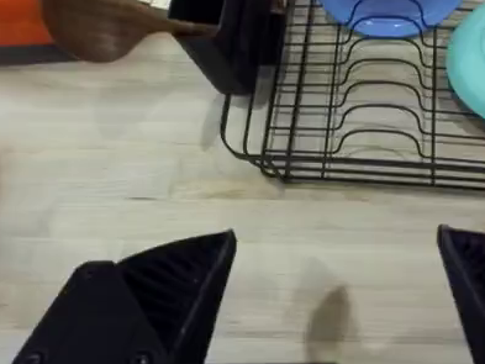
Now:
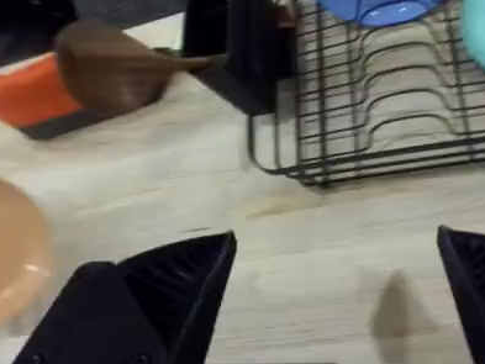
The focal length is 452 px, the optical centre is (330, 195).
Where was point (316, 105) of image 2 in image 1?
[292, 98]
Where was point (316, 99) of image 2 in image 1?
[293, 92]
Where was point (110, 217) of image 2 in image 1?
[46, 167]
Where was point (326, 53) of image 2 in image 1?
[312, 49]
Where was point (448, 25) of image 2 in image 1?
[434, 51]
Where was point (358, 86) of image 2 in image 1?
[338, 90]
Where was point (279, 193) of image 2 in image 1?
[237, 178]
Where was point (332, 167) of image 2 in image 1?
[298, 163]
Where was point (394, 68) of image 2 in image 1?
[376, 80]
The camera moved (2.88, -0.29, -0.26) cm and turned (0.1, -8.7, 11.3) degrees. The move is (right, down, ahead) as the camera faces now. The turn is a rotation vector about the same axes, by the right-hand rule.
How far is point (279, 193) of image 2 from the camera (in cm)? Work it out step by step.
Same point in image 1: (237, 178)
Lens distortion: small
Without the rotation = (237, 178) rotated by (-0.1, 8.7, -11.3) degrees = (305, 191)
Parallax in x = 305 − 279 = 26 px
Pixels from centre = 305 − 330 = -25 px
Depth = (focal length × move right − pixels from centre × move ahead) ÷ parallax = (452 × 2.88 − (-25) × (-0.26)) ÷ 26 = (1301.76 − 6.5) ÷ 26 = 1295.26 ÷ 26 = 49.8 cm
